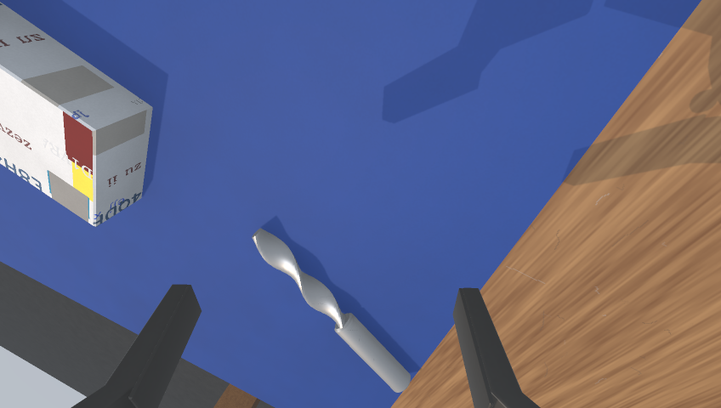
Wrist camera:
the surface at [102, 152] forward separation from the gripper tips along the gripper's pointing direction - 63 mm
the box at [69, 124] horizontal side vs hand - left
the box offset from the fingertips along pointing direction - 62 mm
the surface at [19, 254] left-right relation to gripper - left
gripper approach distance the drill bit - 49 mm
